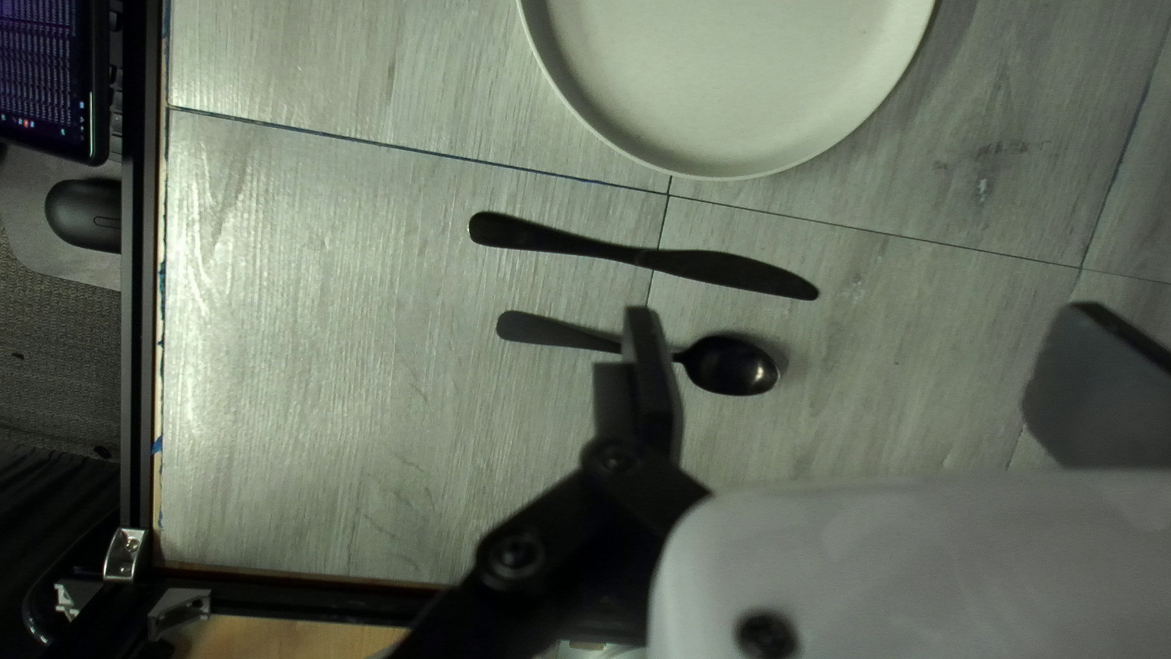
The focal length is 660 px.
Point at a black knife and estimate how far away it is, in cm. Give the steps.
Pixel: (497, 229)
Endpoints: (469, 225), (812, 284)
Size in pixels = sqrt((812 - 469)^2 + (284 - 225)^2) = 348 px
True size ≈ 23.4 cm
Depth = focal length * true size / size in pixels = 660 * 23.4 / 348 = 44.4 cm
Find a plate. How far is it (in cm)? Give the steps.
Pixel: (721, 88)
Endpoints: (556, 90), (890, 90)
Size in pixels = 890 - 556 = 334 px
True size ≈ 20.3 cm
Depth = focal length * true size / size in pixels = 660 * 20.3 / 334 = 40.1 cm
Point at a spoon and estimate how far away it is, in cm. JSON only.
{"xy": [729, 367], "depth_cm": 45.7}
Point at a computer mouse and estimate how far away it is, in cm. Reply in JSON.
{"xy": [83, 202], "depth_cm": 82.7}
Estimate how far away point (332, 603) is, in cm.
46.1
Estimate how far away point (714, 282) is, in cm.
44.3
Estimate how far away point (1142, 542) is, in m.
0.07
